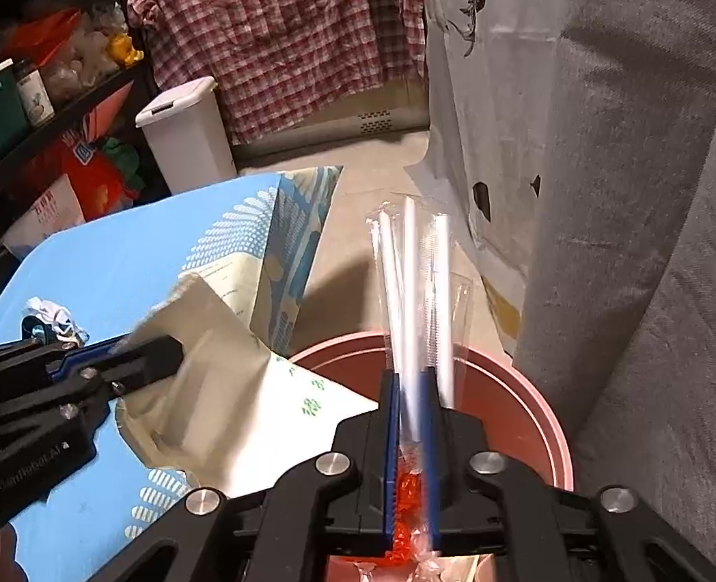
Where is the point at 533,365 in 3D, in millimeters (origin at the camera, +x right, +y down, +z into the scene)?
(131, 57, 294)

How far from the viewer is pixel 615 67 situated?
0.16 metres

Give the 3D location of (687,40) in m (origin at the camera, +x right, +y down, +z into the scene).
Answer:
(0.146, -0.115, 0.120)

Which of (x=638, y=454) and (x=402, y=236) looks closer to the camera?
(x=402, y=236)

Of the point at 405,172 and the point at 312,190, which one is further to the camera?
the point at 405,172

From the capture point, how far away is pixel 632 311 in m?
0.22

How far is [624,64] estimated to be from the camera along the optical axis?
15.4 cm

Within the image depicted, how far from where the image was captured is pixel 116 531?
21.4 centimetres

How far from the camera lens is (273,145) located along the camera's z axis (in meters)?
1.29

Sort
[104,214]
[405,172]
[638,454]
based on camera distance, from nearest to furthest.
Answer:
[638,454] → [104,214] → [405,172]

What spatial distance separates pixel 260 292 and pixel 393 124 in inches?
41.32

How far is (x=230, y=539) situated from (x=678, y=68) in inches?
9.32

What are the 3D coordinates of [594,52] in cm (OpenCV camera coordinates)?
(11.7, -12.2, 16.3)

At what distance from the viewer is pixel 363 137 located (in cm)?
129.8

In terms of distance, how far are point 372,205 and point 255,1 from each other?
2.214 feet

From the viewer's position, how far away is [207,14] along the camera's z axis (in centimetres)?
93.8

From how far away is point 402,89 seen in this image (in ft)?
3.83

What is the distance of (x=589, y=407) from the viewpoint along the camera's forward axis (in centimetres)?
27.9

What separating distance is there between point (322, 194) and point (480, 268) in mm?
270

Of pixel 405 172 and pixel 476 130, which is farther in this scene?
pixel 405 172

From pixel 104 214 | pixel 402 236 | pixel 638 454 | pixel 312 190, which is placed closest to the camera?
pixel 402 236

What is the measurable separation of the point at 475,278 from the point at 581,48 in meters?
0.61

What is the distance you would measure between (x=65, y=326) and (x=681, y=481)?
1.755ft
